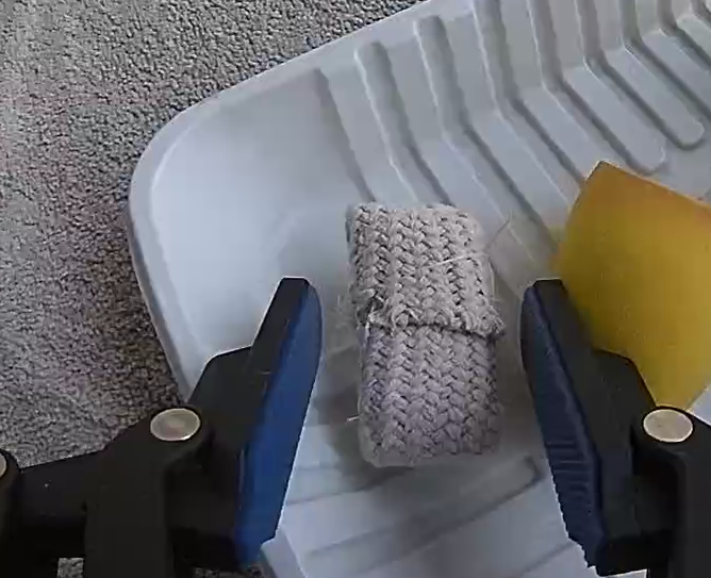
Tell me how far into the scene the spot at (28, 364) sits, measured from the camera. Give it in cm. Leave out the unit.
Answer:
15.2
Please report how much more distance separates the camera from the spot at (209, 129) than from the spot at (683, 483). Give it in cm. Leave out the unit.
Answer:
7.1
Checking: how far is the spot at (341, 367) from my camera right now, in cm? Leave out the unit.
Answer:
14.1
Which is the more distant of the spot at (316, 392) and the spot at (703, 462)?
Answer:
spot at (316, 392)
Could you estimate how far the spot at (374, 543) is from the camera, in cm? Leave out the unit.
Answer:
12.4
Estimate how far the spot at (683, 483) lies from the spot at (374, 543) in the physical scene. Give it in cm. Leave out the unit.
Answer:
7.1
